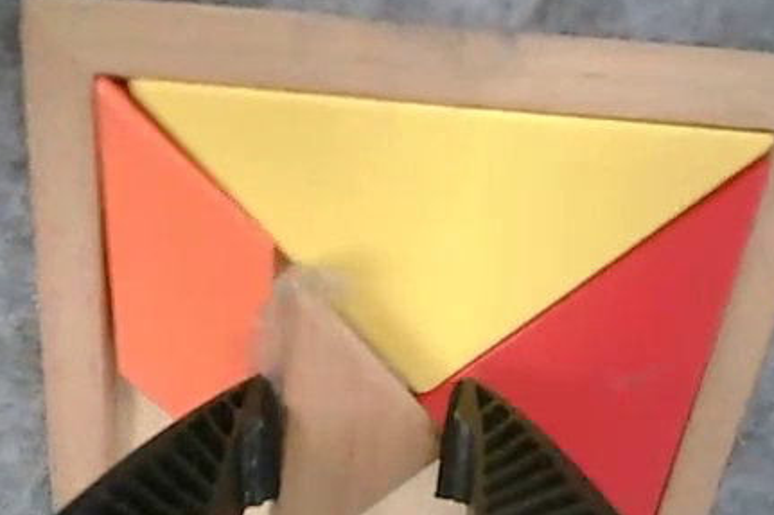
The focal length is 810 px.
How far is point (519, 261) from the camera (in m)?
0.14
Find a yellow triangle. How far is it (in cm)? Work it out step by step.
Pixel: (457, 218)
Endpoints: (427, 389), (452, 106)
Size in pixels = sqrt((452 - 427)^2 + (389 - 106)^2) = 284 px
True size: about 5.0 cm
Depth = focal length * true size / size in pixels = 810 * 5.0 / 284 = 14.3 cm
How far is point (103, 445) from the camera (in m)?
0.15
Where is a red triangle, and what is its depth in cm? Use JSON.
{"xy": [604, 370], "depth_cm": 14.8}
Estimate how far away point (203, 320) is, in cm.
14.0
